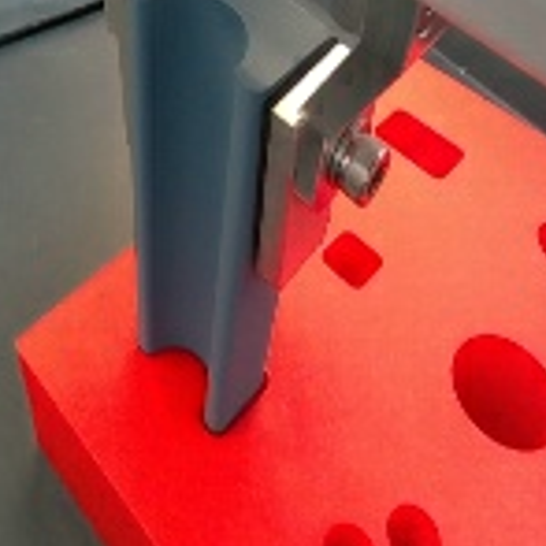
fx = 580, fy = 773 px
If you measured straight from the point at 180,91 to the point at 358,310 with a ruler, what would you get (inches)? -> 4.1 inches.
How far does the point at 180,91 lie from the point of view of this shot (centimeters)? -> 13.3 centimeters.
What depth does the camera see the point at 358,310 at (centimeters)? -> 21.3 centimeters.
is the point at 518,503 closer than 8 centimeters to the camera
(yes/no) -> No.
